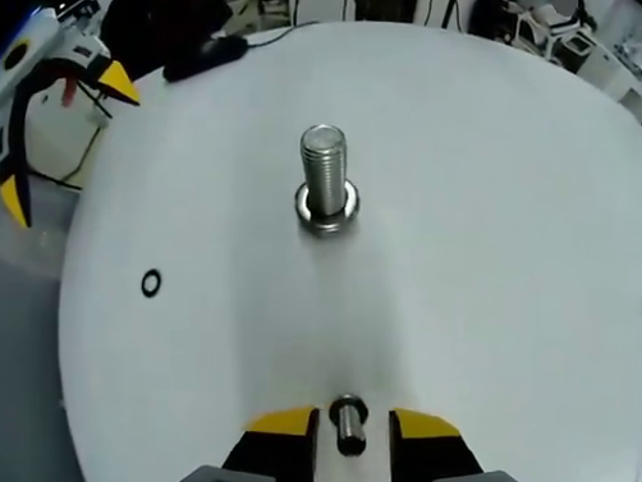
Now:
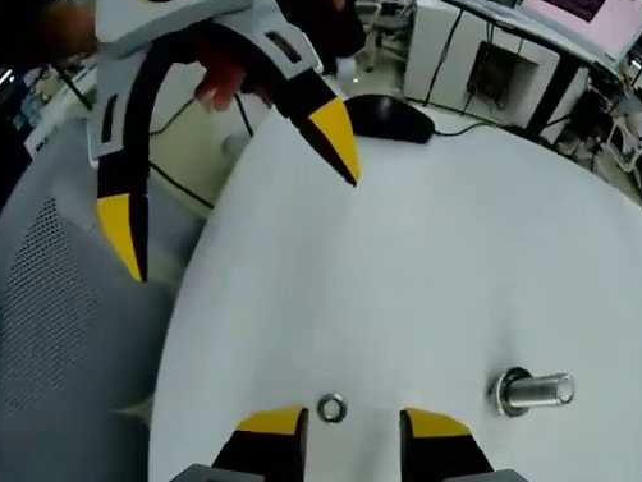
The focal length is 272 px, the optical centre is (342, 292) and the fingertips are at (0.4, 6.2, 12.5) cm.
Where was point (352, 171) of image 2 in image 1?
[138, 100]
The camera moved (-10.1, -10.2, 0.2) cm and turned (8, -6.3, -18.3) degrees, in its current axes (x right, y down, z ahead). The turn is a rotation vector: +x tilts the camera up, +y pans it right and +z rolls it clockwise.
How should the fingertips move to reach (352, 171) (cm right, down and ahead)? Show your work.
Same point in image 1: (138, 100)
Lens distortion: too large to triangulate
Depth by eye ≈ 13.9 cm
Right of the camera ≈ 0.5 cm
Down from the camera ≈ -6.7 cm
From the fingertips = (right, down, depth) - fingertips = (0.5, -6.7, 13.9) - (0.4, 6.2, 12.5) = (0.1, -12.9, 1.4) cm
Is that point where the fingertips would close? no
